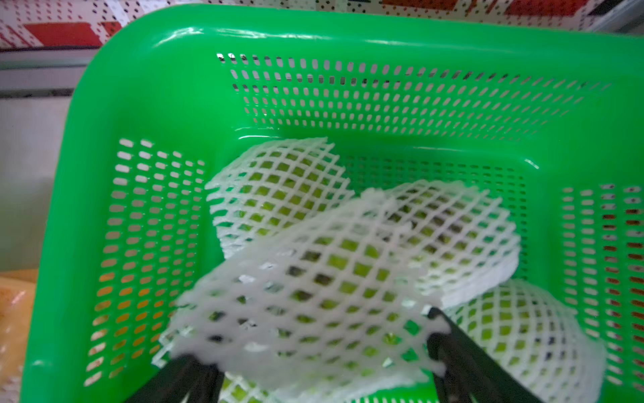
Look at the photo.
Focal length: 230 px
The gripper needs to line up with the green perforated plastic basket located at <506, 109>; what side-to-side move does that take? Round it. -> It's 5in right.
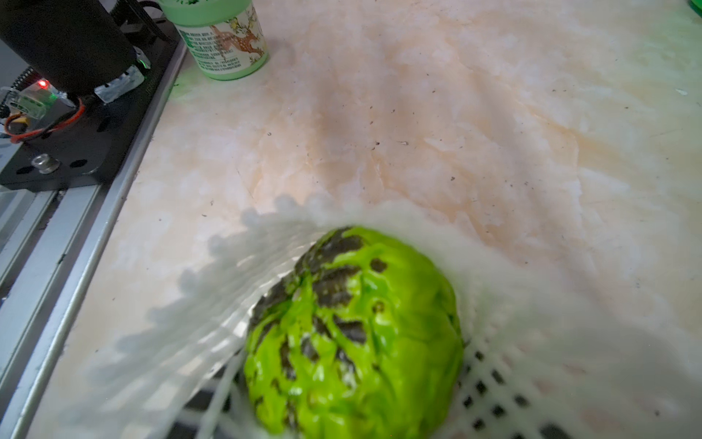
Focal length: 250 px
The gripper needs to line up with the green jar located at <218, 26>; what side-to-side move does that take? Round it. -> It's 4in left.
